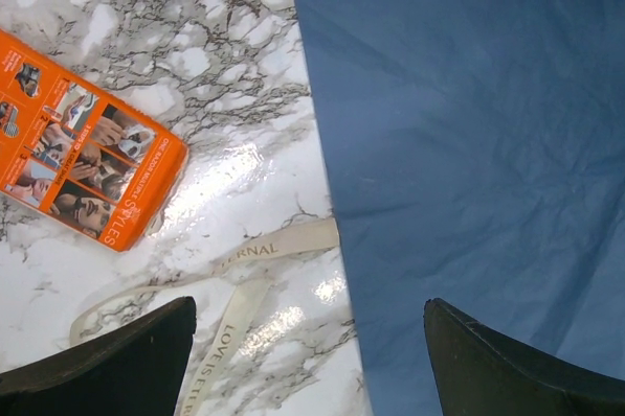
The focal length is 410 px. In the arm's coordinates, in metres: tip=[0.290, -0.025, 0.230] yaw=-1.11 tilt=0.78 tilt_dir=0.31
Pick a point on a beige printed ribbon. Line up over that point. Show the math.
Beige printed ribbon: pixel (318, 235)
Where the gripper would land: (284, 253)
Error right in the image ≈ 0.031 m
Error up in the image ≈ 0.014 m
Image right, in the arm's axes = (cos(yaw), sin(yaw)) = (cos(-1.11), sin(-1.11)) = (0.445, -0.896)
Image up, in the arm's axes = (-sin(yaw), cos(yaw)) = (0.896, 0.445)
Move = error right × image right + error up × image up = 0.031 × (0.445, -0.896) + 0.014 × (0.896, 0.445) = (0.026, -0.022) m
Goal = tip + move = (0.290, -0.025) + (0.026, -0.022) = (0.316, -0.047) m
Distance to move = √(0.026² + (-0.022)²) = 0.034 m
Lined up before the move (within 0.02 m)? 0.034 ≥ 0.02, so no
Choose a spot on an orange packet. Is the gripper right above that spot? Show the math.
Orange packet: pixel (72, 152)
Where the gripper would land: (284, 253)
Error right in the image ≈ -0.155 m
Error up in the image ≈ 0.080 m
Image right, in the arm's axes = (cos(yaw), sin(yaw)) = (cos(-1.11), sin(-1.11)) = (0.445, -0.896)
Image up, in the arm's axes = (-sin(yaw), cos(yaw)) = (0.896, 0.445)
Move = error right × image right + error up × image up = -0.155 × (0.445, -0.896) + 0.080 × (0.896, 0.445) = (0.003, 0.174) m
Goal = tip + move = (0.290, -0.025) + (0.003, 0.174) = (0.293, 0.149) m
Distance to move = √(0.003² + 0.174²) = 0.174 m
Lined up (within 0.02 m)? 0.174 ≥ 0.02, so no
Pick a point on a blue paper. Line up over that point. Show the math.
Blue paper: pixel (488, 128)
Where the gripper would land: (284, 253)
Error right in the image ≈ 0.187 m
Error up in the image ≈ 0.109 m
Image right, in the arm's axes = (cos(yaw), sin(yaw)) = (cos(-1.11), sin(-1.11)) = (0.445, -0.896)
Image up, in the arm's axes = (-sin(yaw), cos(yaw)) = (0.896, 0.445)
Move = error right × image right + error up × image up = 0.187 × (0.445, -0.896) + 0.109 × (0.896, 0.445) = (0.181, -0.119) m
Goal = tip + move = (0.290, -0.025) + (0.181, -0.119) = (0.471, -0.144) m
Distance to move = √(0.181² + (-0.119)²) = 0.217 m
Lined up before the move (within 0.02 m)? 0.217 ≥ 0.02, so no
